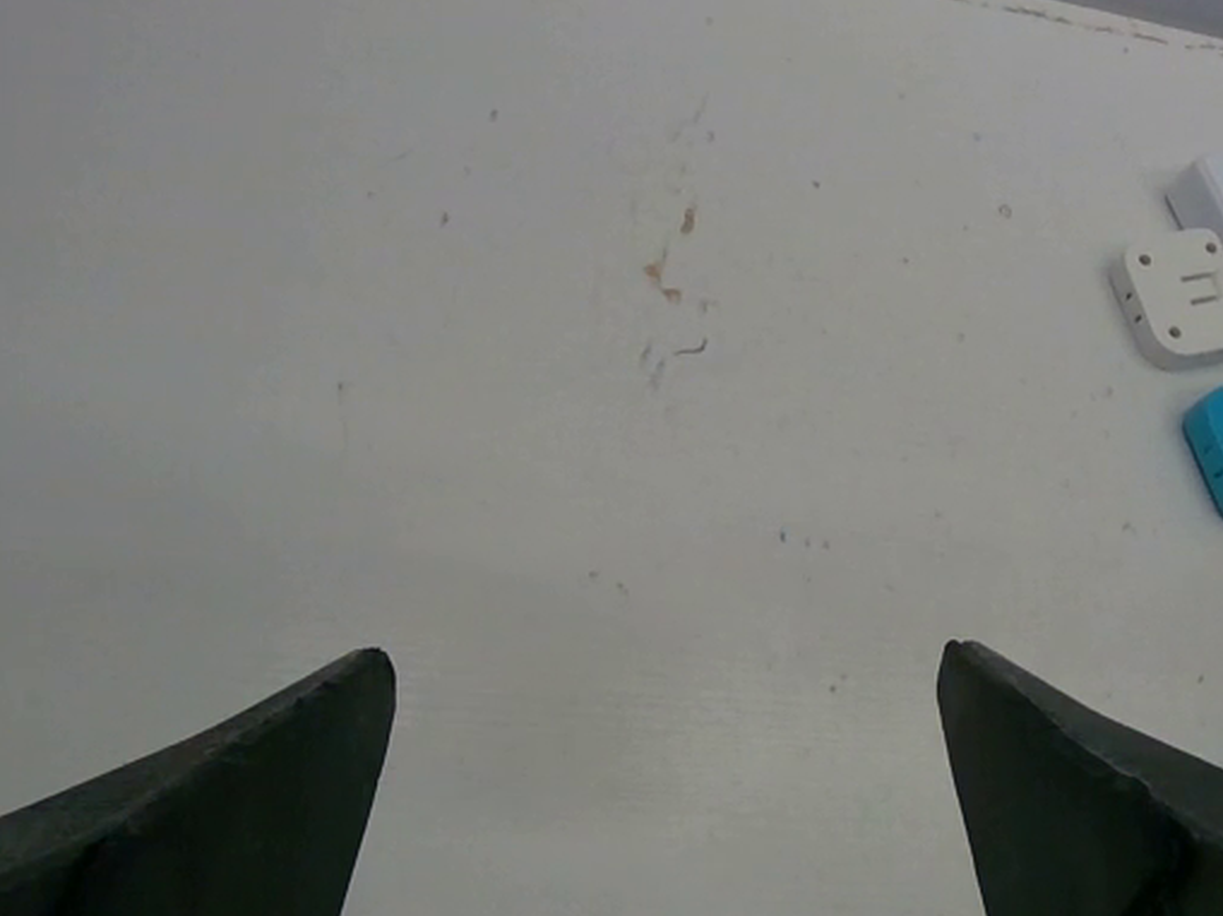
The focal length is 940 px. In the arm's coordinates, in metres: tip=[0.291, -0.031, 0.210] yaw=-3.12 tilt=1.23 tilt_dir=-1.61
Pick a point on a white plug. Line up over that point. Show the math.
White plug: at (1176, 282)
Spot straight below the gripper: (592, 785)
Offset right in the image ≈ 0.270 m
Offset up in the image ≈ 0.236 m
Image right, in the arm's axes = (cos(yaw), sin(yaw)) = (cos(-3.12), sin(-3.12)) = (-1.000, -0.022)
Image up, in the arm's axes = (-sin(yaw), cos(yaw)) = (0.022, -1.000)
Move = offset right · image right + offset up · image up = 0.270 · (-1.000, -0.022) + 0.236 · (0.022, -1.000) = (-0.265, -0.242) m
New position = tip + move = (0.291, -0.031) + (-0.265, -0.242) = (0.026, -0.273) m
Distance to move = √((-0.265)² + (-0.242)²) = 0.359 m
Lined up to begin with (within 0.02 m)? 0.359 ≥ 0.02, so no
